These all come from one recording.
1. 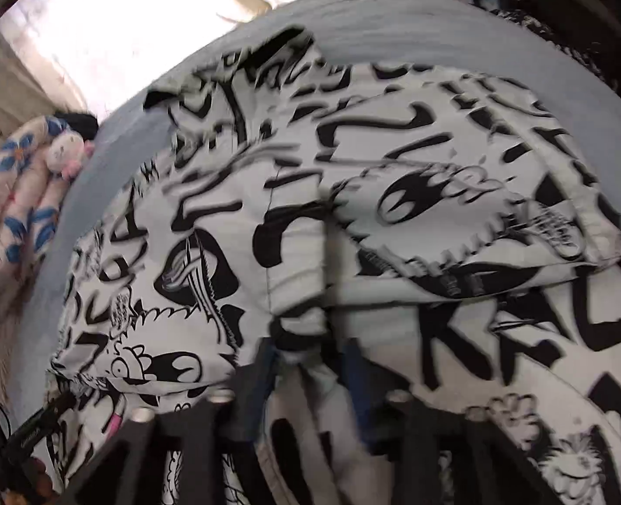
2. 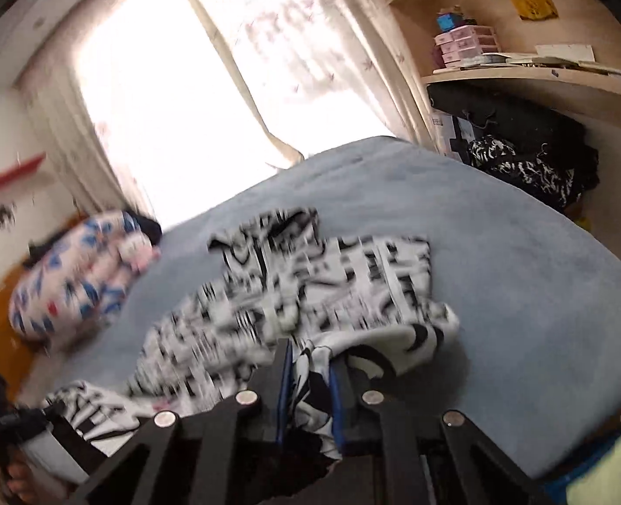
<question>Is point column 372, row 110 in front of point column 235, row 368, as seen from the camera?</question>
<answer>no</answer>
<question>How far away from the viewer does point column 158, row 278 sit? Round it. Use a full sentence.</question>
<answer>Point column 158, row 278 sits 90 centimeters from the camera.</answer>
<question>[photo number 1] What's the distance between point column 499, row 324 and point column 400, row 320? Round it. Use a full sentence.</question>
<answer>The distance separating point column 499, row 324 and point column 400, row 320 is roughly 6 centimeters.</answer>
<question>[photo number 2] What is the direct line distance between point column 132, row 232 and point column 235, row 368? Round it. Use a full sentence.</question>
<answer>Going straight from point column 132, row 232 to point column 235, row 368 covers 109 centimeters.</answer>
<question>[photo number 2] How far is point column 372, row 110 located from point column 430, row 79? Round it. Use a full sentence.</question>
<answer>Measured in 3D, the distance from point column 372, row 110 to point column 430, row 79 is 37 centimeters.</answer>
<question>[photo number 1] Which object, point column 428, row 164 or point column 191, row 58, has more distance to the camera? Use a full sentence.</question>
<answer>Comparing how far point column 428, row 164 and point column 191, row 58 are from the camera, the farther is point column 191, row 58.</answer>
